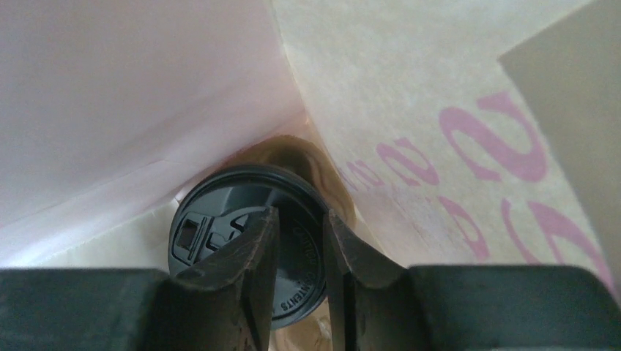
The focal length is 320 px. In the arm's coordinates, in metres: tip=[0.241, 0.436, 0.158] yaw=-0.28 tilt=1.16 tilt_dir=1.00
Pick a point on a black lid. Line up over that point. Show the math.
Black lid: at (240, 190)
Spot straight below the gripper: (300, 217)
Error right in the image ≈ -0.022 m
Error up in the image ≈ 0.015 m
Image right, in the arm's axes = (cos(yaw), sin(yaw)) = (cos(-0.28), sin(-0.28)) = (0.961, -0.276)
Image up, in the arm's axes = (-sin(yaw), cos(yaw)) = (0.276, 0.961)
Move = error right × image right + error up × image up = -0.022 × (0.961, -0.276) + 0.015 × (0.276, 0.961) = (-0.017, 0.020) m
Goal = tip + move = (0.241, 0.436) + (-0.017, 0.020) = (0.224, 0.456) m
Distance to move = √((-0.017)² + 0.020²) = 0.026 m
Already lined up (within 0.02 m)? 0.026 ≥ 0.02, so no
